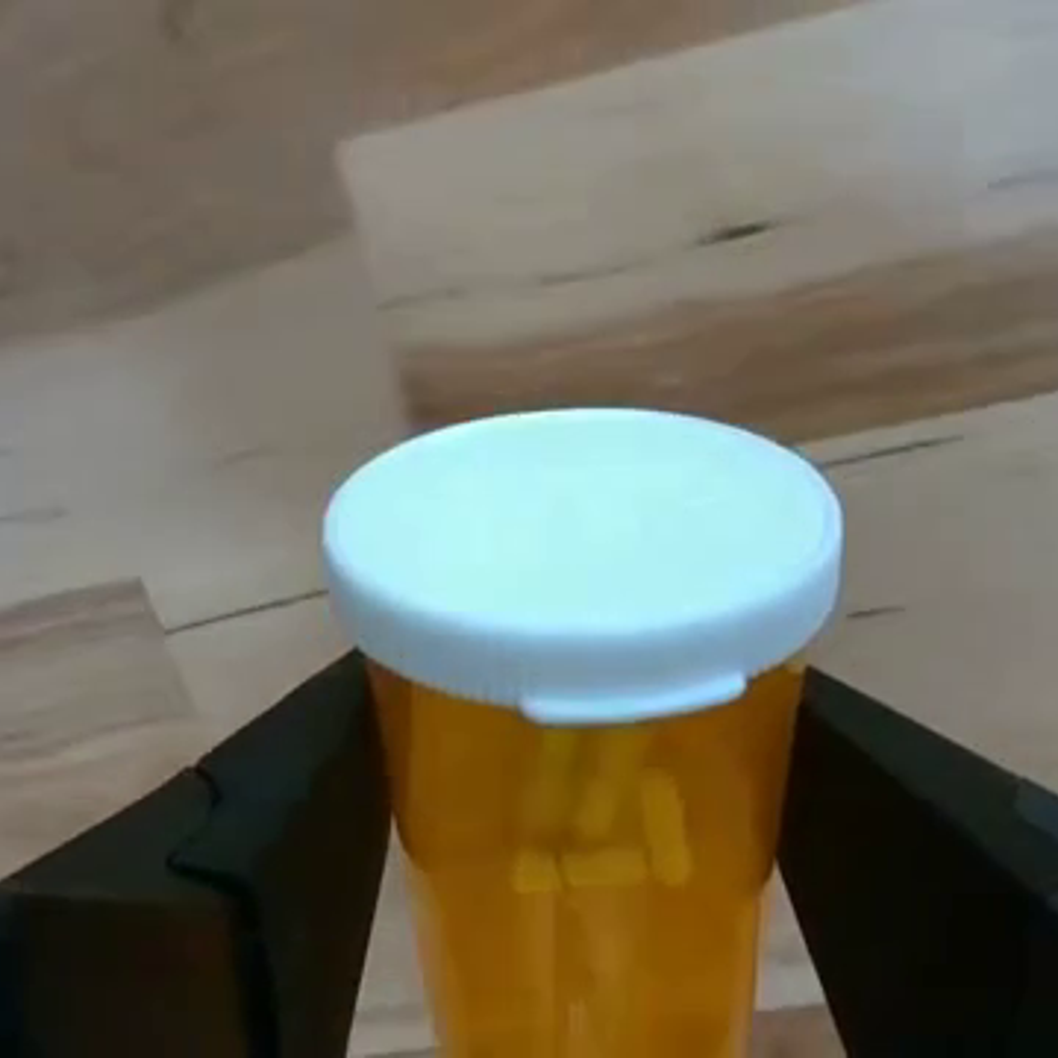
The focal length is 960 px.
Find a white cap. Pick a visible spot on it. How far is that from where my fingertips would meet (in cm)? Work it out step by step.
Where the fingertips would meet: at (588, 704), depth ≈ 11.0 cm
White cap: at (583, 556), depth ≈ 7.9 cm
Forward = object depth - fingertip depth = 7.9 - 11.0 = -3.1 cm
Right of the fingertips ≈ -0.3 cm
Down from the fingertips ≈ -1.7 cm
Distance = √(forward² + right² + down²) = √((-3.1)² + (-0.3)² + (-1.7)²) = 3.5 cm
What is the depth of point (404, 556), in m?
0.080
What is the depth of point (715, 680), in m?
0.074
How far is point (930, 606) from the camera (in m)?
0.116
